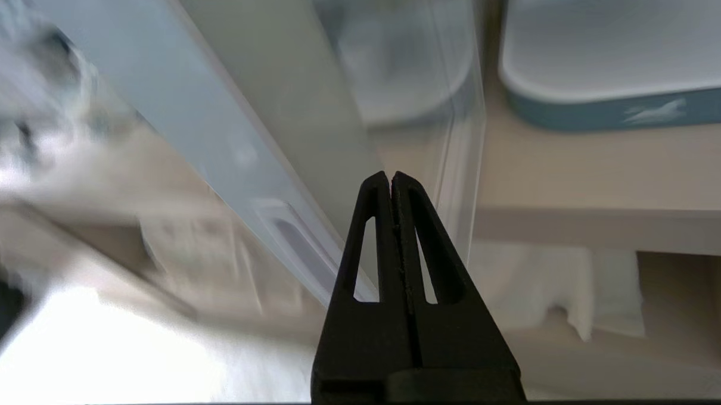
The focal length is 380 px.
The spot at (62, 126) has a depth from the camera of 118.3 centimetres.
From the viewpoint of this photo, the spot at (11, 202) is 104.2 centimetres away.
In this image, the depth of the spot at (482, 216) is roughly 49.1 centimetres.
The range offset of the spot at (657, 265) beyond the spot at (468, 119) is 25.7 centimetres.
The vector from the spot at (62, 126) to the spot at (468, 119) has a length of 125.1 centimetres.
The vector from the spot at (11, 202) to the spot at (538, 273) has a length of 133.3 centimetres.
In camera coordinates, the spot at (137, 361) has a depth of 162.0 centimetres.
